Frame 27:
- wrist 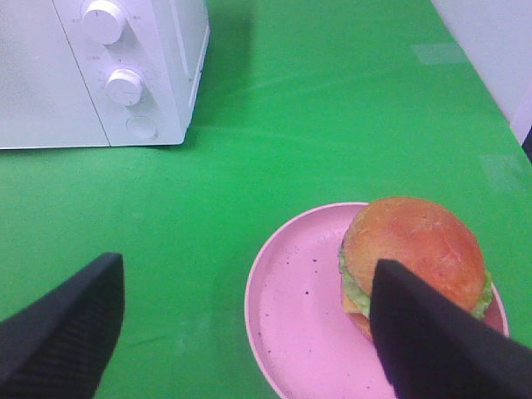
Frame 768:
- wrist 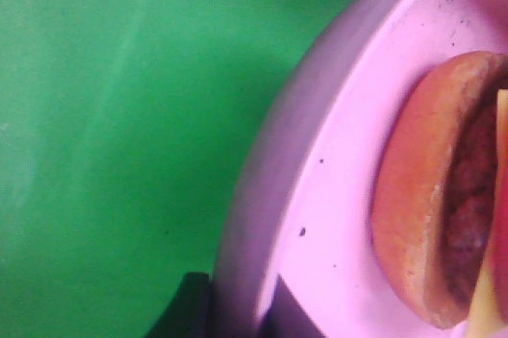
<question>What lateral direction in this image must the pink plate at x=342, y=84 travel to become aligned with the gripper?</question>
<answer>left</answer>
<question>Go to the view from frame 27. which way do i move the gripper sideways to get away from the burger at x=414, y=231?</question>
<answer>left</answer>
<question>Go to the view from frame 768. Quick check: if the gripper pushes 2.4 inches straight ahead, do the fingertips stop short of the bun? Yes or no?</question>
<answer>no</answer>
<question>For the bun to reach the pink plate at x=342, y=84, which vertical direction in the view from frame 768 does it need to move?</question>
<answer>up</answer>
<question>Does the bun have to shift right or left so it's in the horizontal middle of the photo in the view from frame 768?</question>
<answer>left</answer>
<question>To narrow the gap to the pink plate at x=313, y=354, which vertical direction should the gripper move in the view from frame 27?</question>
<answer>down</answer>
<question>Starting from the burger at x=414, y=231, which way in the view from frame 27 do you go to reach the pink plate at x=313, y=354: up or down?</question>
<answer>down</answer>
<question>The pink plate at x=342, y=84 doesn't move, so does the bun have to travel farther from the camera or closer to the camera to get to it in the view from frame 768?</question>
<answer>closer</answer>
